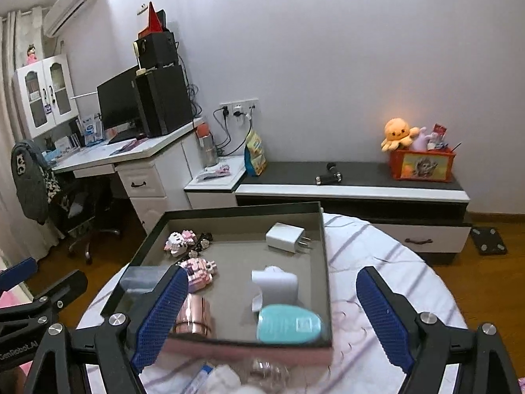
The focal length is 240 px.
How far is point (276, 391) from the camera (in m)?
0.193
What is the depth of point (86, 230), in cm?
156.0
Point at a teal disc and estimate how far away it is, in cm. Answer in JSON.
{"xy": [289, 323], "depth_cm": 22.9}
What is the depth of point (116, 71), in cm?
136.4
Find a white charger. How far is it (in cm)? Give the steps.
Position in the image: (286, 237)
Endpoints: (267, 233), (309, 242)
Size in pixels = sqrt((309 - 267)**2 + (242 - 233)**2) = 43 px
Physical size ~ 6.9 cm
Distance from the camera = focal length * physical size / size in pixels = 240 * 6.9 / 43 = 38.5 cm
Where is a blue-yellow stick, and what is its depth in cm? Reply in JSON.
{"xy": [191, 392], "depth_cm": 18.7}
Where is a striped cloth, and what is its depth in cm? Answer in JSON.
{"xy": [357, 350], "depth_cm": 21.9}
